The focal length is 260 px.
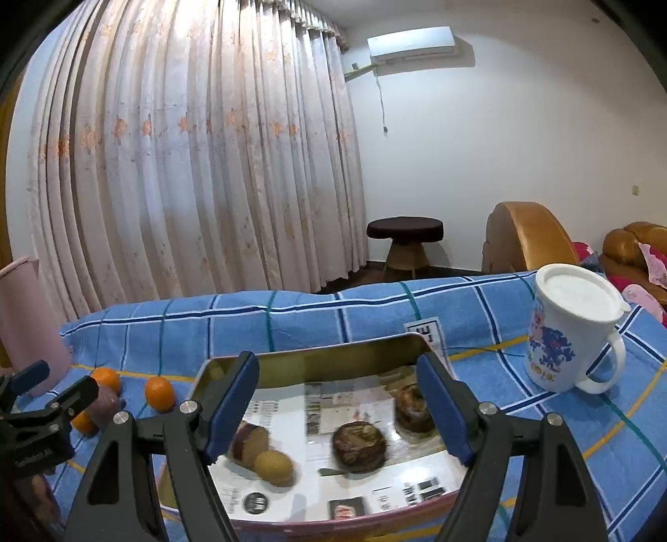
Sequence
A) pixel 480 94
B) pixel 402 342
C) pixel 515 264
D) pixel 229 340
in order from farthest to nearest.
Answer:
pixel 480 94
pixel 515 264
pixel 229 340
pixel 402 342

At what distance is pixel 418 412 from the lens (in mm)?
167

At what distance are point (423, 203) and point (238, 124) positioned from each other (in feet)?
5.738

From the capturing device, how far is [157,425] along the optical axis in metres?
0.060

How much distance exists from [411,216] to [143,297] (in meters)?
2.245

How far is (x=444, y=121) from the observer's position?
70.59 inches

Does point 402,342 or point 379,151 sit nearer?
point 402,342

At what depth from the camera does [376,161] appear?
2.243m

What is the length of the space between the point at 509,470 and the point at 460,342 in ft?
0.472

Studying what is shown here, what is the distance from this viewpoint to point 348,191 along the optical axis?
86.45 inches

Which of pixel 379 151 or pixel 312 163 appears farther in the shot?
pixel 379 151

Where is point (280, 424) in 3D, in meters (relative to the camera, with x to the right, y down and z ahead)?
(-0.047, 0.117, 0.192)

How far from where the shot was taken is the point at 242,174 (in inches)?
46.95

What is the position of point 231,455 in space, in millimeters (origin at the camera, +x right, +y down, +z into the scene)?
(-74, 118, 141)

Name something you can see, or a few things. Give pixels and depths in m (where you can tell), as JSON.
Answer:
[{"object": "white lidded mug", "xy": [573, 329]}, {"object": "metal tin", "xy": [317, 358], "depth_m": 0.222}, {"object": "small tan fruit", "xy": [273, 467], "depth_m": 0.136}, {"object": "dark stool", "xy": [404, 239], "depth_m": 1.898}]

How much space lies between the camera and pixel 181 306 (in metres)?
0.294

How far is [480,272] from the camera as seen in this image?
2.135 metres
